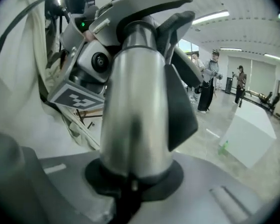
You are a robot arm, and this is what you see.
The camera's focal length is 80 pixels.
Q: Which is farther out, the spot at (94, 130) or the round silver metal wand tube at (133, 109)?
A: The spot at (94, 130).
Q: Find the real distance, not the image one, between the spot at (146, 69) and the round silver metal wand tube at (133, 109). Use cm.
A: 3.3 cm.
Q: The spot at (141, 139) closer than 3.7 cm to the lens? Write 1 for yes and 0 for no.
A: 0
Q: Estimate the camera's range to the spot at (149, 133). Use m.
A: 0.050 m.
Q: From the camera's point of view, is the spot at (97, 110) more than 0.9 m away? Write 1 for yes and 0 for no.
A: 1
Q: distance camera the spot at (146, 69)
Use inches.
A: 2.1 in.
